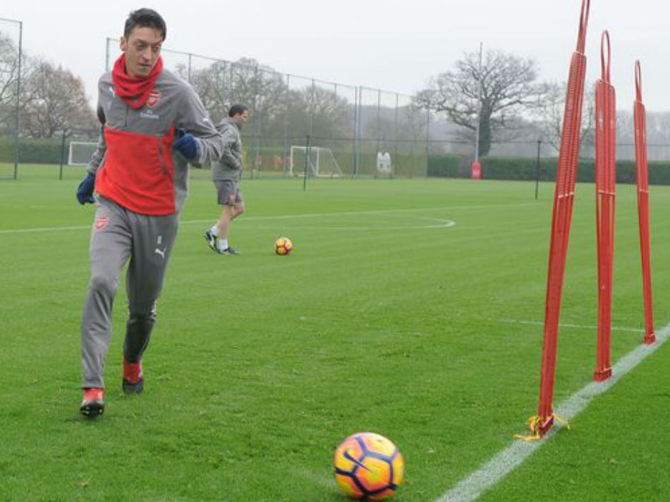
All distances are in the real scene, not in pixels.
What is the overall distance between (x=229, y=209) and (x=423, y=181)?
5368 centimetres

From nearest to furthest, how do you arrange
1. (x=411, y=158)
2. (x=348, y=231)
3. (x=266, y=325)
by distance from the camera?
(x=266, y=325) < (x=348, y=231) < (x=411, y=158)

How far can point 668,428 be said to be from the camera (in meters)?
6.31

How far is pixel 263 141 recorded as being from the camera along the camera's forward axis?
202ft

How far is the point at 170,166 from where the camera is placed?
21.0 feet

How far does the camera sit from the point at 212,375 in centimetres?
735

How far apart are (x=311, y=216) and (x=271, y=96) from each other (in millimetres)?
38571

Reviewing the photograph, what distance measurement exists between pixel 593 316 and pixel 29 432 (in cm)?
645

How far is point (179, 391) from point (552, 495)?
2.62 m

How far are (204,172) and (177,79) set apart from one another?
1932 inches

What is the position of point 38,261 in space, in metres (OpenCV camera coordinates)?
(-3.55, 0.12, 13.95)

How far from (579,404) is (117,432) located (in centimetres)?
271

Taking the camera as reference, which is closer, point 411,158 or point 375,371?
point 375,371

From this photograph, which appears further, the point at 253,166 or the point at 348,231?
the point at 253,166

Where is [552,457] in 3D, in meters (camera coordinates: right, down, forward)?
(1.03, 0.98, 5.60)

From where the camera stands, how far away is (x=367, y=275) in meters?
13.6

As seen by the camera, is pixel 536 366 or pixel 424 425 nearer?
pixel 424 425

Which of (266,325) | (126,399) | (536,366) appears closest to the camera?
(126,399)

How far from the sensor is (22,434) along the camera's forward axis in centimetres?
564

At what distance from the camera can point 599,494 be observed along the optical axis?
16.4 feet

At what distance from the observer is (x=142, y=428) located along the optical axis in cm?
589

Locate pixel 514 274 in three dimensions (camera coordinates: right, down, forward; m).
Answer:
(2.20, 0.29, 14.41)

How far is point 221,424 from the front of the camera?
6.01m
